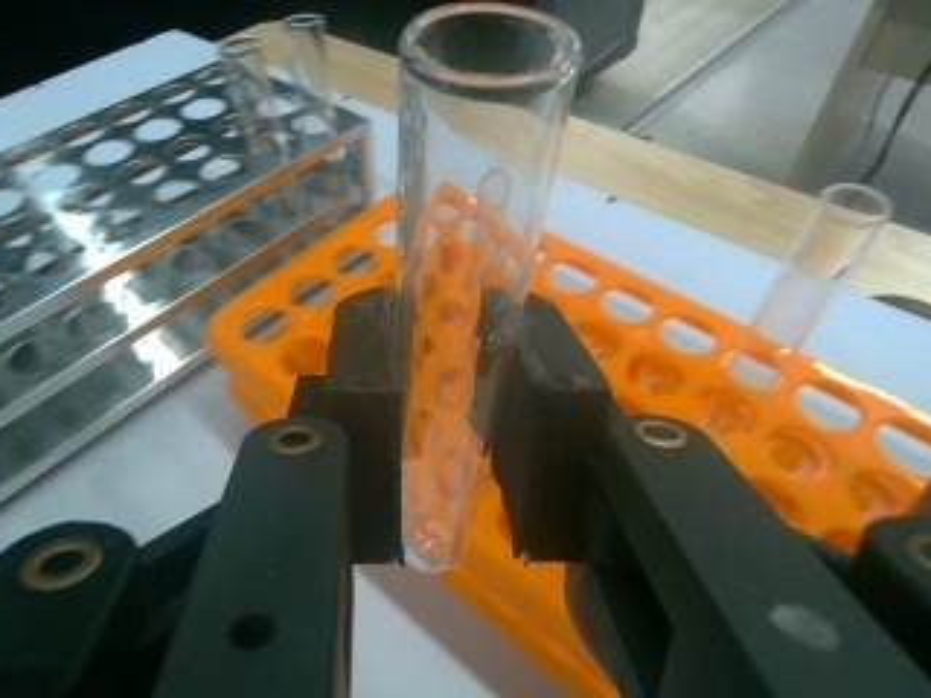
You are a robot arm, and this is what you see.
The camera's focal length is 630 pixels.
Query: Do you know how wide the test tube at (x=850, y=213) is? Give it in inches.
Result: 0.5 in
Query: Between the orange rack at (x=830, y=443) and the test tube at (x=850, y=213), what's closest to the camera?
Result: the test tube
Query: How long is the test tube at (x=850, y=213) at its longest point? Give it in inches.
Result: 2.7 in
